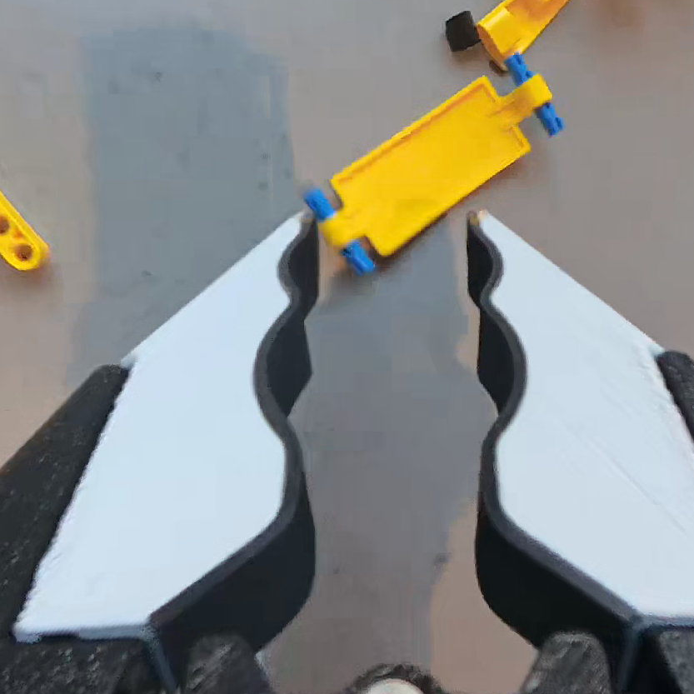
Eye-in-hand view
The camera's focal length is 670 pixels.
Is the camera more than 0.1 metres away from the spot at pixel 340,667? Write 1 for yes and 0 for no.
1
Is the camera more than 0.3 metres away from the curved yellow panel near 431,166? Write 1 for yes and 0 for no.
0
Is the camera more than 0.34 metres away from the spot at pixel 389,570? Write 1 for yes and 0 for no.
0
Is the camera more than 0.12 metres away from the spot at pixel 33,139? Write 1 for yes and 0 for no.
1
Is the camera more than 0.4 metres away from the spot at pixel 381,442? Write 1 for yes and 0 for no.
0
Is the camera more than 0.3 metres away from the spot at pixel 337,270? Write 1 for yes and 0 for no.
0
